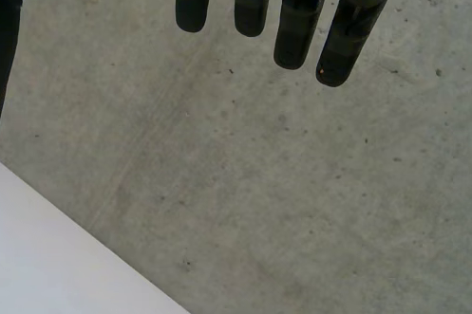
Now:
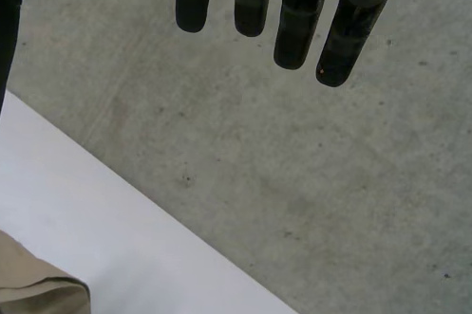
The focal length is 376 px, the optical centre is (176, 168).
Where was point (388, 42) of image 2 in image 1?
[365, 140]
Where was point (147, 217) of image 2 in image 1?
[150, 303]
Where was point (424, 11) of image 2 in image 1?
[394, 115]
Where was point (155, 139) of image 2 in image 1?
[157, 225]
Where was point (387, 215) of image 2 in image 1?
[378, 299]
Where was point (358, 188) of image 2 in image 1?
[349, 273]
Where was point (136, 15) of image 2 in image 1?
[139, 113]
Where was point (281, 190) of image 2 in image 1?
[277, 274]
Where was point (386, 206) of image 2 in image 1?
[376, 290]
